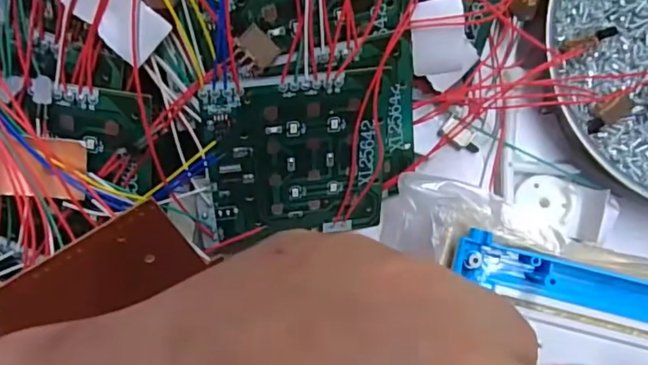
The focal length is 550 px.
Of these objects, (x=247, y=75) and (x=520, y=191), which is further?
(x=520, y=191)

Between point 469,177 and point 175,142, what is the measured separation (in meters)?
0.122

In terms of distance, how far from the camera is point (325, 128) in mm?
203

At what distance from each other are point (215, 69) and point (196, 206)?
5.6cm

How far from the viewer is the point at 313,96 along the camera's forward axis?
0.638ft

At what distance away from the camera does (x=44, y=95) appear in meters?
0.181

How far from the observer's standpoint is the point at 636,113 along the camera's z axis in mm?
225

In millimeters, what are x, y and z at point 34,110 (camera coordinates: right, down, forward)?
(-96, -24, 183)

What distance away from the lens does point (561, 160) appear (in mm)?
226

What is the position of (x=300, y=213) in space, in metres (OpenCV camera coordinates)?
(-0.009, 0.012, 0.224)

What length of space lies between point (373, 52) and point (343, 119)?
0.026 meters

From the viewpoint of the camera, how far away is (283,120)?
197mm

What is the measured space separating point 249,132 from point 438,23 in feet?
0.263

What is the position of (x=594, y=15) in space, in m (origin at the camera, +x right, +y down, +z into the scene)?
(0.111, -0.069, 0.227)

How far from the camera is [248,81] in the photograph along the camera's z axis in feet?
0.615

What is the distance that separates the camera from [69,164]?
0.182m

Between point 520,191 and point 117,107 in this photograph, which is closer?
point 117,107

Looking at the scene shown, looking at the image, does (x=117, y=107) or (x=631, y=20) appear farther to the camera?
(x=631, y=20)

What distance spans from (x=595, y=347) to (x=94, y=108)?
0.197m

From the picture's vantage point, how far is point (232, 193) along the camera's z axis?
0.696 feet

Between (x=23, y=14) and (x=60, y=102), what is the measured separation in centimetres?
2.9
